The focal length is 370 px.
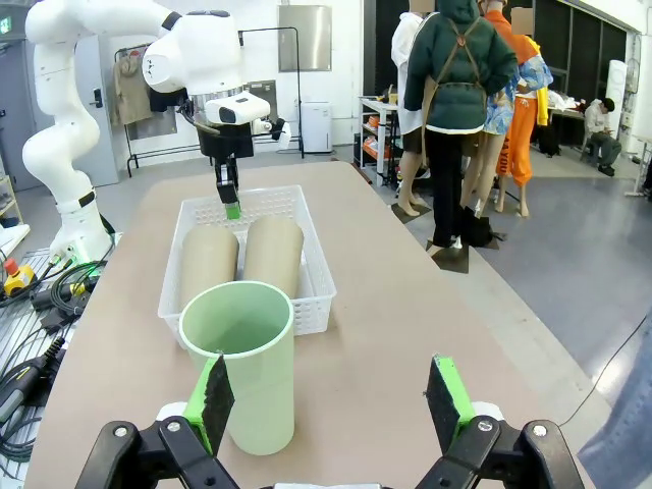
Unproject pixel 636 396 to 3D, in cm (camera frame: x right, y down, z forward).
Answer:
(51.6, 22.9, 43.4)

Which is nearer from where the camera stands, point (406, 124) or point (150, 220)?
point (150, 220)

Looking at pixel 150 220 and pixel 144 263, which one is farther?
pixel 150 220

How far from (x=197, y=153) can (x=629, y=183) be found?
5285 mm

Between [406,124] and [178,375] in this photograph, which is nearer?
[178,375]

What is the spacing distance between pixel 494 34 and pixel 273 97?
2.67 m

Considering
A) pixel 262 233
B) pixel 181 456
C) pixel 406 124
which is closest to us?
pixel 181 456

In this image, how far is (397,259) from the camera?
62.0 cm

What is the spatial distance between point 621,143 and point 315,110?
476.9 centimetres

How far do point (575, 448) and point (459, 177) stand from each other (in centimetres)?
154.2

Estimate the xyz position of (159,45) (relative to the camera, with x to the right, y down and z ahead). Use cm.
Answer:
(-25.6, -32.6, 45.6)

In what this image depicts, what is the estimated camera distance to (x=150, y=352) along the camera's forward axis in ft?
1.44

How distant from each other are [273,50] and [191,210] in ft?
11.62

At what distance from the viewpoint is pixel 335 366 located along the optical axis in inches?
16.77

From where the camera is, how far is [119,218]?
2.67 m

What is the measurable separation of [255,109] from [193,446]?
0.48m

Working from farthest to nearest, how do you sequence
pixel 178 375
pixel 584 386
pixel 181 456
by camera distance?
pixel 584 386 → pixel 178 375 → pixel 181 456

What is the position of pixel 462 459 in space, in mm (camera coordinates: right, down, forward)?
(32, 49, 77)

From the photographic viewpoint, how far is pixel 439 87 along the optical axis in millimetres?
1687

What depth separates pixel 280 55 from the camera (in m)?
3.48

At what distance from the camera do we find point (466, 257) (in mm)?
2145

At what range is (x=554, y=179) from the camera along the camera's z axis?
340.4 centimetres

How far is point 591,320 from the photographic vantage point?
1.63 m
